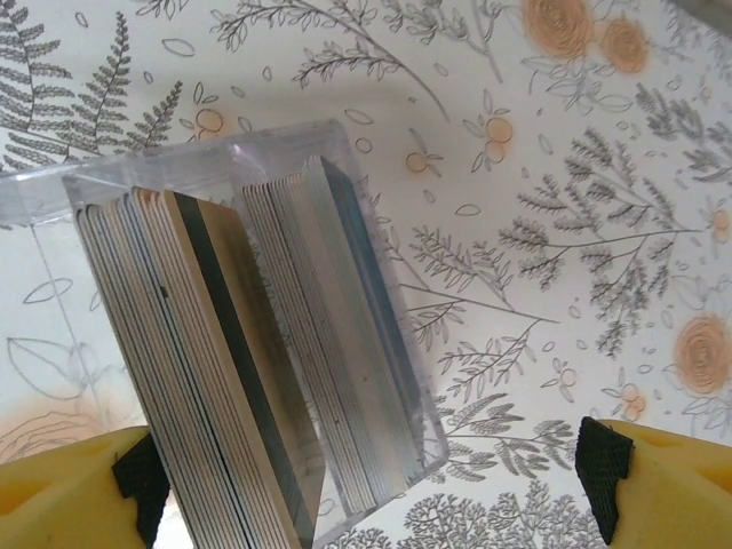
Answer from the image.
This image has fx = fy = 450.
Operator: Is the point at column 395, row 50 less than 3.4 inches out from the lens?
Robot: No.
Operator: In this picture, how far from the camera is the point at column 54, row 130?
Robot: Its depth is about 6 inches.
Operator: what is distance of the point at column 445, row 223 to the camera
Robot: It's 7 inches away.
Operator: I want to know how far the point at column 208, row 129 is from the camera.
Robot: It's roughly 6 inches from the lens.
Operator: How much extra distance from the camera does the point at column 617, row 177 have compared with the point at column 153, row 404?
Robot: Looks like 5 inches.
Operator: Quick sanity check: the point at column 535, row 312 more than 6.1 inches out from the camera?
Robot: Yes.
